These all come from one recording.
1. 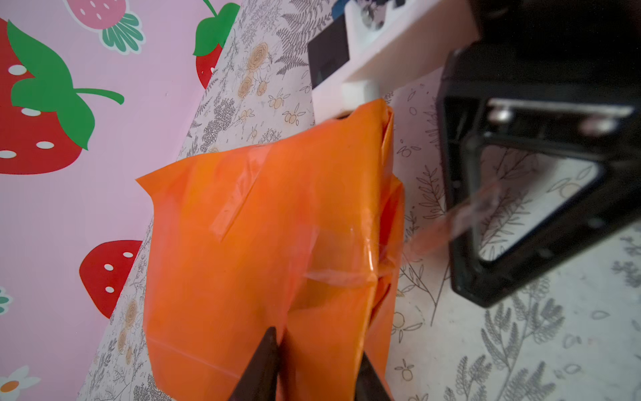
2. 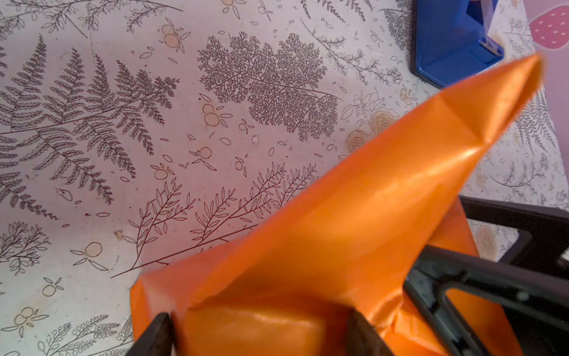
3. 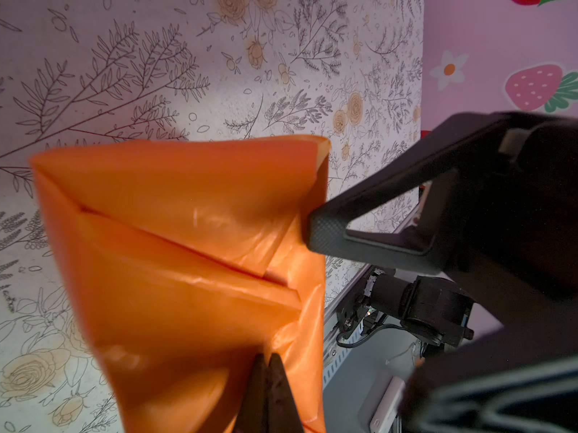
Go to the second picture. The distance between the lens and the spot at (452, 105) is 0.074 m.
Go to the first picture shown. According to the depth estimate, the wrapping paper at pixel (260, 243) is 0.116 m from the camera.
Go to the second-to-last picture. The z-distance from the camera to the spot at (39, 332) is 0.156 m.
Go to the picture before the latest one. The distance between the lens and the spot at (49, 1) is 0.167 m.
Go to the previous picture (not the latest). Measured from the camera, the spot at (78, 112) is 0.171 m away.
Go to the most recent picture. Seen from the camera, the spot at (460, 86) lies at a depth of 0.499 m.
